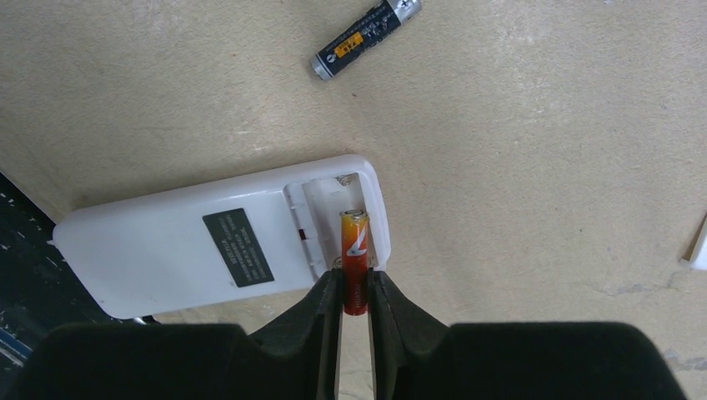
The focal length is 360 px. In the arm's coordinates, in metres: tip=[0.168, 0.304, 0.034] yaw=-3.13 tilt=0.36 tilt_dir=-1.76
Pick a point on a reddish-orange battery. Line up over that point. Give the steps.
Reddish-orange battery: pixel (354, 217)
Spot straight below the gripper: (352, 238)
Error right in the picture ~ 0.000 m
Error up in the picture ~ 0.025 m
Picture right, in the arm's axes = (cos(yaw), sin(yaw)) = (cos(-3.13), sin(-3.13)) = (-1.000, -0.012)
Picture up, in the arm's axes = (-sin(yaw), cos(yaw)) = (0.012, -1.000)
Move = error right * picture right + error up * picture up = 0.000 * (-1.000, -0.012) + 0.025 * (0.012, -1.000) = (0.000, -0.025) m
Goal = tip + move = (0.168, 0.304) + (0.000, -0.025) = (0.168, 0.279) m
Length of the move = sqrt(0.000**2 + (-0.025)**2) = 0.025 m
Lined up to begin with (within 0.02 m)? 0.025 >= 0.02, so no
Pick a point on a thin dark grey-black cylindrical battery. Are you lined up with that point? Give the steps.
Thin dark grey-black cylindrical battery: pixel (383, 18)
Spot straight below the gripper: (352, 238)
Error right in the picture ~ 0.011 m
Error up in the picture ~ 0.092 m
Picture right, in the arm's axes = (cos(yaw), sin(yaw)) = (cos(-3.13), sin(-3.13)) = (-1.000, -0.012)
Picture up, in the arm's axes = (-sin(yaw), cos(yaw)) = (0.012, -1.000)
Move = error right * picture right + error up * picture up = 0.011 * (-1.000, -0.012) + 0.092 * (0.012, -1.000) = (-0.010, -0.092) m
Goal = tip + move = (0.168, 0.304) + (-0.010, -0.092) = (0.158, 0.212) m
Length of the move = sqrt((-0.010)**2 + (-0.092)**2) = 0.093 m
Lined up (within 0.02 m)? 0.093 >= 0.02, so no
